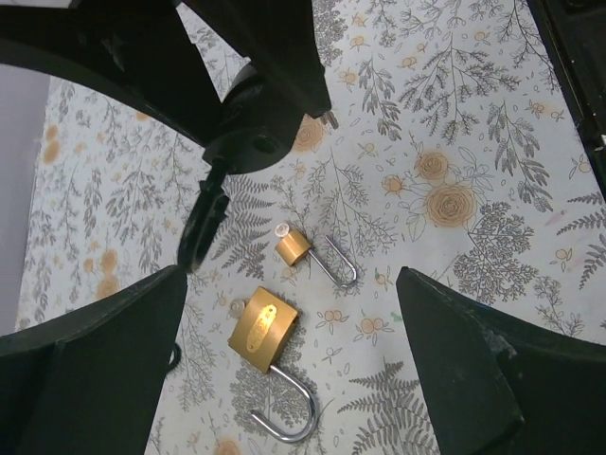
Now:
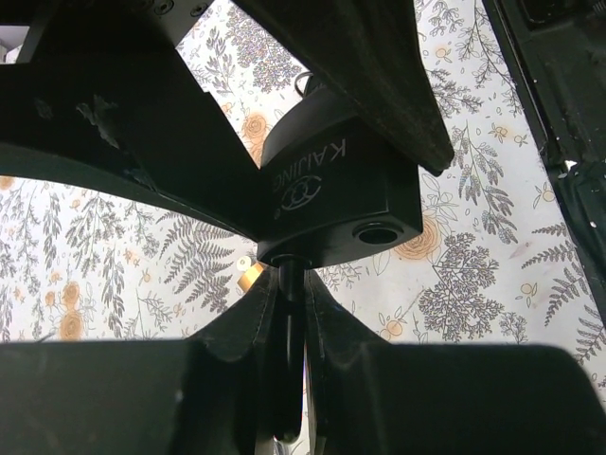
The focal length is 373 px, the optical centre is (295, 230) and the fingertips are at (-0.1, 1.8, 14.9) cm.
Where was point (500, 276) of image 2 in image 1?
[535, 242]
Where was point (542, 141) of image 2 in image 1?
[578, 117]
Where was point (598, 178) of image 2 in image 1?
out of view
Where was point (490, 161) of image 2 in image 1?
[526, 135]
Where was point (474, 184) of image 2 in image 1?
[511, 156]
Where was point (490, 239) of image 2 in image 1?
[526, 207]
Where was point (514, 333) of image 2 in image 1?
[548, 295]
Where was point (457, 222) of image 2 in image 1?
[493, 192]
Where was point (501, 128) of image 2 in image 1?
[538, 105]
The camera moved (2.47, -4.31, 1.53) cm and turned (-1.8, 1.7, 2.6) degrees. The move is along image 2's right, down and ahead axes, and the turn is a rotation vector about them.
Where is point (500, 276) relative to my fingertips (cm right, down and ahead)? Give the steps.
Same point in image 1: (535, 242)
Lens distortion: small
Without the rotation = (535, 242) rotated by (1.8, -1.7, -2.6) degrees = (520, 220)
Shift in y = 220 − 276 = -56 px
Pixels from centre = 220 − 230 = -10 px
Depth = (focal length × move down − pixels from centre × move ahead) ÷ shift = (373 × (-4.31) − (-10) × 1.53) ÷ (-56) = (-1607.63 − (-15.3)) ÷ (-56) = -1592.33 ÷ (-56) = 28.4 cm
Right of the camera ≈ 15.8 cm
Down from the camera ≈ 3.5 cm
From the fingertips = (right, down, depth) − fingertips = (15.8, 3.5, 28.4) − (-0.1, 1.8, 14.9) = (15.9, 1.7, 13.5) cm
Between the fingers? no
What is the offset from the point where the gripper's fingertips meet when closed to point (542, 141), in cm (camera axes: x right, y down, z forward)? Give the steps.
Same point in image 1: (578, 117)
Lens distortion: small
Without the rotation = (578, 117) rotated by (1.8, -1.7, -2.6) degrees = (558, 94)
Shift in y = 94 − 141 = -47 px
Pixels from centre = 94 − 230 = -136 px
Depth = (focal length × move down − pixels from centre × move ahead) ÷ shift = (373 × (-4.31) − (-136) × 1.53) ÷ (-47) = (-1607.63 − (-208.08)) ÷ (-47) = -1399.55 ÷ (-47) = 29.8 cm
Right of the camera ≈ 20.0 cm
Down from the camera ≈ -7.2 cm
From the fingertips = (right, down, depth) − fingertips = (20.0, -7.2, 29.8) − (-0.1, 1.8, 14.9) = (20.1, -9.0, 14.9) cm
Between the fingers? no
